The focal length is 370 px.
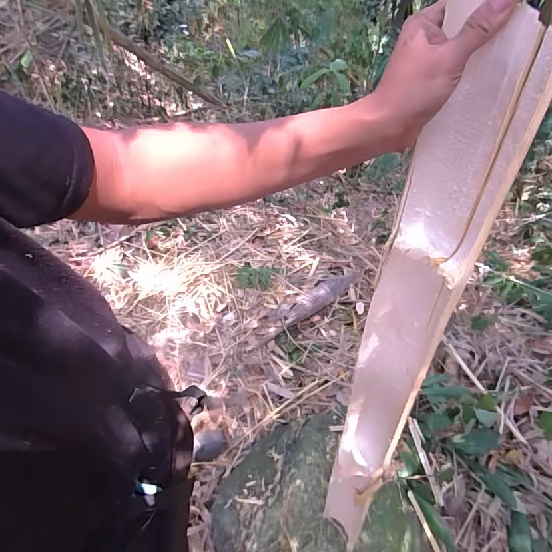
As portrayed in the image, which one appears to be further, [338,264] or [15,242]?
[338,264]

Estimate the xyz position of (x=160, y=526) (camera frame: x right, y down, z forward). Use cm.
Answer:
(-13.7, 29.7, 46.3)

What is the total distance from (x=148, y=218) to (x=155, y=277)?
4.765ft

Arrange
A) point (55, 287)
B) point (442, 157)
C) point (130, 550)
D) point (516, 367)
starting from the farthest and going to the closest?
point (516, 367) > point (130, 550) > point (442, 157) > point (55, 287)

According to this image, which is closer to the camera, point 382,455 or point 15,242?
point 15,242

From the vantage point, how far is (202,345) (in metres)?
1.539

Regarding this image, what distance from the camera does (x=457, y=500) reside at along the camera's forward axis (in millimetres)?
1066

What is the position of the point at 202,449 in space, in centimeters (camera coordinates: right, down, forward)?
(-24.1, 56.7, 125.9)

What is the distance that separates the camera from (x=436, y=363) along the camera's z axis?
136.4 cm

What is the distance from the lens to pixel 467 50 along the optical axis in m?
0.262

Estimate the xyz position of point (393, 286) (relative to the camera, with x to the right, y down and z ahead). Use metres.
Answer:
(0.140, 0.012, 0.439)

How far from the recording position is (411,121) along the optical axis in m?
0.290

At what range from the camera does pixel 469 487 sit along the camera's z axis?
1.083 m

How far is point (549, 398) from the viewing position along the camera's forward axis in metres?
1.298

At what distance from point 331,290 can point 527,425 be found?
83.2cm

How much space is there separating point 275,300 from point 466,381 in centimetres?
79.2

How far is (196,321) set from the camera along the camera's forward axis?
1.639m

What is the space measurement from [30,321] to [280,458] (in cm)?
93.8

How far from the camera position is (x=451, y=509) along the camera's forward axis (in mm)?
1061

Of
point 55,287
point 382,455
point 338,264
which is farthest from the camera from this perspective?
point 338,264

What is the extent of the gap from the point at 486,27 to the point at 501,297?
1.832m

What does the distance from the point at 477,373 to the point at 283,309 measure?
76.2 cm

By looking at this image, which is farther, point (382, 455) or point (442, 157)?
point (382, 455)
